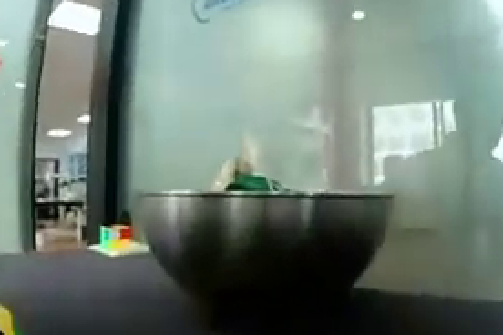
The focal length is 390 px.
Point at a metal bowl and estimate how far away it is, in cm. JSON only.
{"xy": [228, 244], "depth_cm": 30.8}
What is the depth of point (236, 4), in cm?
68.5
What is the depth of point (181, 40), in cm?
79.7
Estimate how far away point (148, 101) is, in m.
0.883
